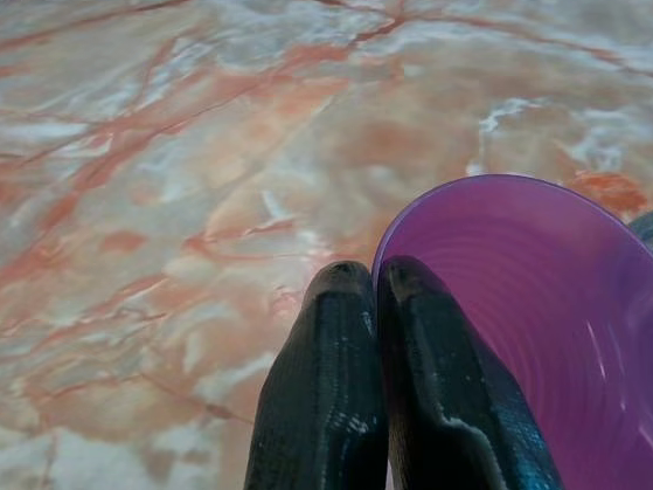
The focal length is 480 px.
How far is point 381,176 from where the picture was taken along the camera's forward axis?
31.1cm

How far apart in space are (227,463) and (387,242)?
133 millimetres

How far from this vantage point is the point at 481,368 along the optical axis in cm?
6.3

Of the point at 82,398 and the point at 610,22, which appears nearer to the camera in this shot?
the point at 82,398

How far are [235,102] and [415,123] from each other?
0.146 m

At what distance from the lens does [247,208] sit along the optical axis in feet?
0.976

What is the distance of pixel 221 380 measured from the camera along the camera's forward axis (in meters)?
0.219

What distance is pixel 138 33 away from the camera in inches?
19.48

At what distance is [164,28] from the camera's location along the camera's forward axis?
498 millimetres

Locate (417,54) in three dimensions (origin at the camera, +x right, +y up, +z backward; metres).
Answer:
(0.083, 0.174, -0.431)

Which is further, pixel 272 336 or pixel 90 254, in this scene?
pixel 90 254

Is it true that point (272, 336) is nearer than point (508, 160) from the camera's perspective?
Yes

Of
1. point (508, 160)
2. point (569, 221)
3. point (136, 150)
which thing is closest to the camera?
point (569, 221)

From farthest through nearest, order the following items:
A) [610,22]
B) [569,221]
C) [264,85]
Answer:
[610,22] > [264,85] > [569,221]

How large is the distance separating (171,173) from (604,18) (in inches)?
17.92

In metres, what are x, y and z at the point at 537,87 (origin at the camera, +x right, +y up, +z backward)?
(0.173, 0.129, -0.385)

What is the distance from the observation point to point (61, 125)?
0.379 meters

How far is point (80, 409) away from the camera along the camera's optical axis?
21.5 centimetres

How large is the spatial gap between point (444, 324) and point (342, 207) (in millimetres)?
226

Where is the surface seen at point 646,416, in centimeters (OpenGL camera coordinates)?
(7.1, -3.8, -10.3)

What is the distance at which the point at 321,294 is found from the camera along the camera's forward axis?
0.253ft

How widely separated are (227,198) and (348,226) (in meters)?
0.083

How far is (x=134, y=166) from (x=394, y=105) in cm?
19.8
